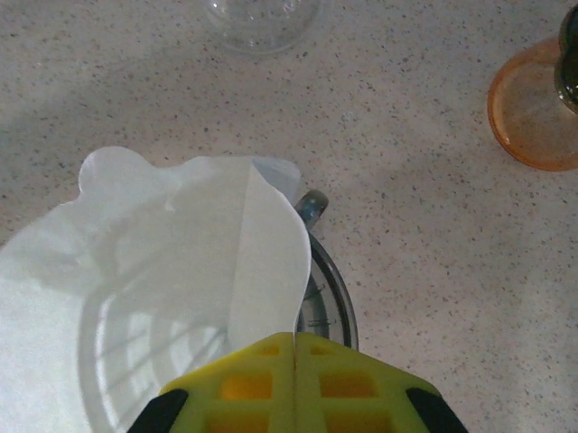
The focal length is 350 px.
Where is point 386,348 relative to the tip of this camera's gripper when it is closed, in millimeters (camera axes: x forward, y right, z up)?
(188, 75, -68)

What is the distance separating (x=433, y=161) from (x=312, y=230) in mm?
116

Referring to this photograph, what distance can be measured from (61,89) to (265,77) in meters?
0.172

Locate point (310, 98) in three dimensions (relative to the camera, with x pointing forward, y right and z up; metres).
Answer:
(0.295, 0.017, 0.102)

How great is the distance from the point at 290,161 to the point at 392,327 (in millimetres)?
158

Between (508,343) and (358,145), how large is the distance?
0.658ft

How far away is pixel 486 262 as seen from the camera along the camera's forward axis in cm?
28.6

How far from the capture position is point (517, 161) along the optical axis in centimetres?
29.3

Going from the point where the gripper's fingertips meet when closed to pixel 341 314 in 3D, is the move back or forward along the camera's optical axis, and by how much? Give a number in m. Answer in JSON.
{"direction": "forward", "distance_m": 0.021}

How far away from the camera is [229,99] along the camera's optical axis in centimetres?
29.5

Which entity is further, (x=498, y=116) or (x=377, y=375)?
(x=498, y=116)

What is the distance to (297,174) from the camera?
0.290 metres

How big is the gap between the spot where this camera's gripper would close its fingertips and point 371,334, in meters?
0.207

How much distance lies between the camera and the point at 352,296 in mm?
284

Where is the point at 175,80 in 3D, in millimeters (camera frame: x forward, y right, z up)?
(296, -96, 117)

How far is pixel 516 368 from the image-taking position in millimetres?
280

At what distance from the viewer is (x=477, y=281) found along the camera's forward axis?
11.23 inches

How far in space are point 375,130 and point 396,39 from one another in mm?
82

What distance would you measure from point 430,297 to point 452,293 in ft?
0.059

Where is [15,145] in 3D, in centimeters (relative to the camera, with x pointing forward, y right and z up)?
(29.1, -22.8, 6.2)

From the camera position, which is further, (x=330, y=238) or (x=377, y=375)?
(x=330, y=238)

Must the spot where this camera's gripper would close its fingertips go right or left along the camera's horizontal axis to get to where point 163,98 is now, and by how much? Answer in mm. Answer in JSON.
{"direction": "left", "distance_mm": 108}

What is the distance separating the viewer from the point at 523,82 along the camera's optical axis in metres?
0.295

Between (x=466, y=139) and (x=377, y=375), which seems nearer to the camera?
(x=377, y=375)

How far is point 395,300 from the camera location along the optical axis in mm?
284
